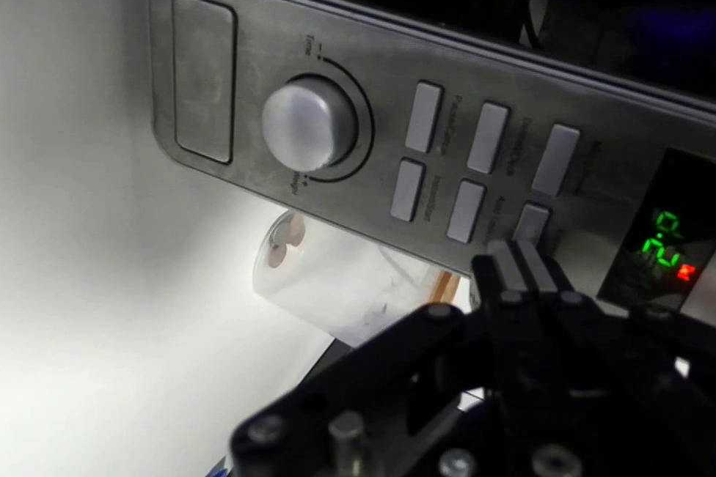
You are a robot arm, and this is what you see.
[request] What's the grasp width for the round knob seen at (307, 124)?
(1) 6.8 centimeters
(2) 13.5 centimeters
(3) 3.4 centimeters
[reply] 3
[request] Depth of the round knob seen at (307, 124) from the viewer?
(1) 36.4 centimeters
(2) 18.4 centimeters
(3) 72.3 centimeters
(4) 143.5 centimeters
[reply] 2
[request] Please give distance of the round knob seen at (307, 124) from the lit display seen at (674, 232).
(1) 5.7 centimeters
(2) 12.3 centimeters
(3) 26.8 centimeters
[reply] 2
